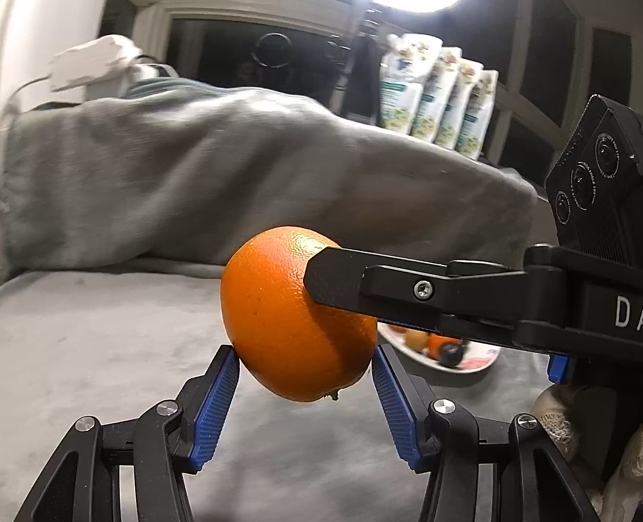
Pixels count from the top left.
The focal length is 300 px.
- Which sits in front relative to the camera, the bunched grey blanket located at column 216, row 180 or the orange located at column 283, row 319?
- The orange.
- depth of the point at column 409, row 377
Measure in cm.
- About 9.2 cm.
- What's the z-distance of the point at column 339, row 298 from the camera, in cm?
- About 8.9 cm.
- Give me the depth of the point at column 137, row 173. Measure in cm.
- About 24.6 cm.
